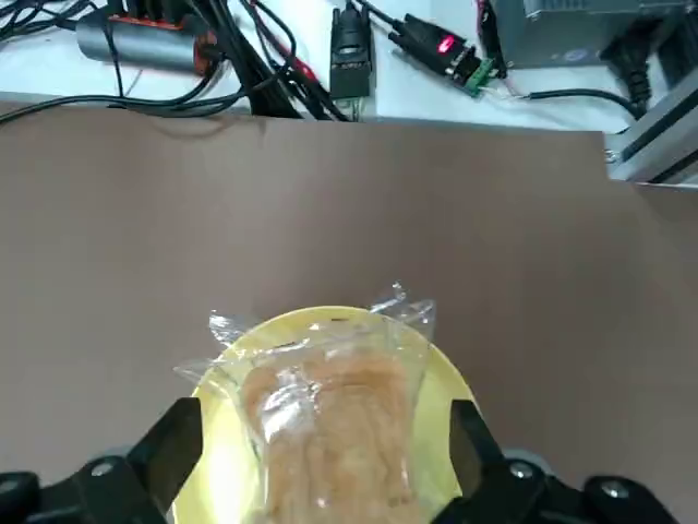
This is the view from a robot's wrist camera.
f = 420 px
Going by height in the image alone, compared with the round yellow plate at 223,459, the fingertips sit higher.
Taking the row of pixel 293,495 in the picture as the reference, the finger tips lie above it.
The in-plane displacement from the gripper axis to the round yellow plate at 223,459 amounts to 7.2 centimeters to the left and 8.0 centimeters down.
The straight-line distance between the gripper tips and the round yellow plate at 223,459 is 14.3 centimeters.
